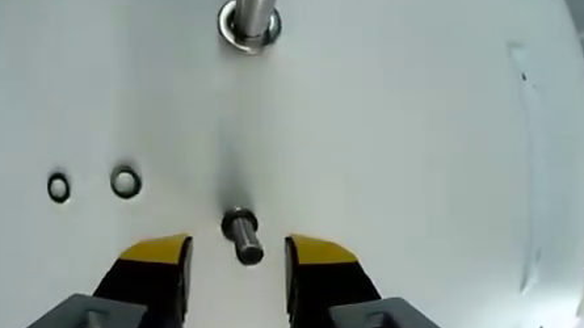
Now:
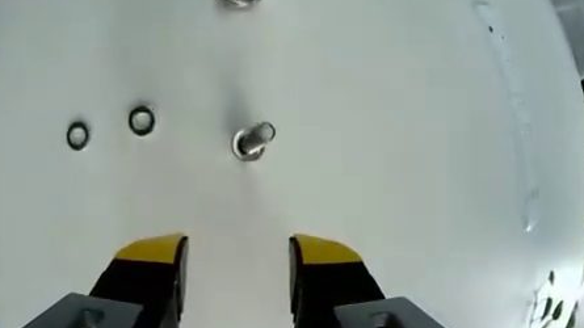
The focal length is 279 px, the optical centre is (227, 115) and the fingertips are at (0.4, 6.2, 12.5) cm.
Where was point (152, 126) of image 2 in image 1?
[137, 189]
